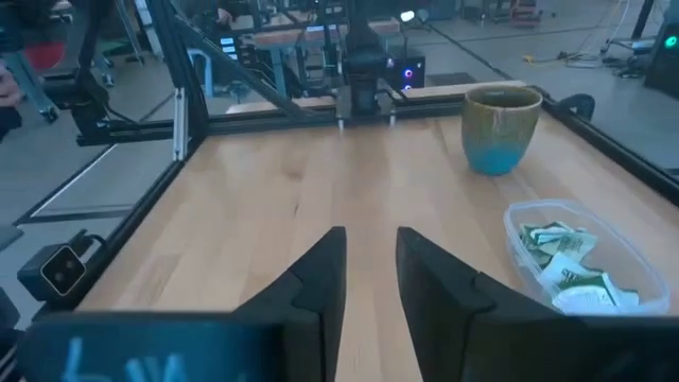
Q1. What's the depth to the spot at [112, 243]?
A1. 17.9 in

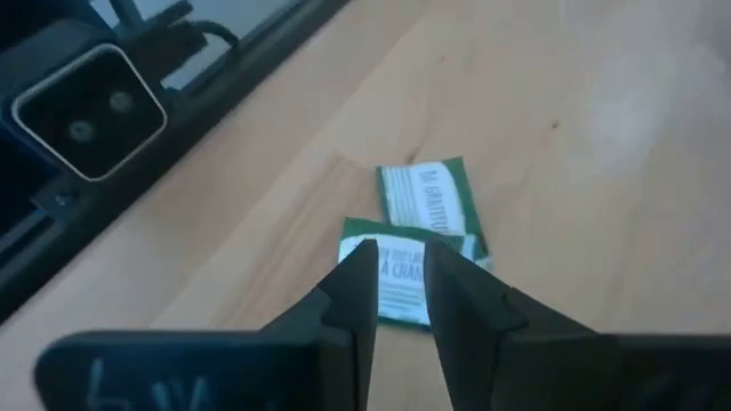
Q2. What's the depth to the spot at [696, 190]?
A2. 6.5 in

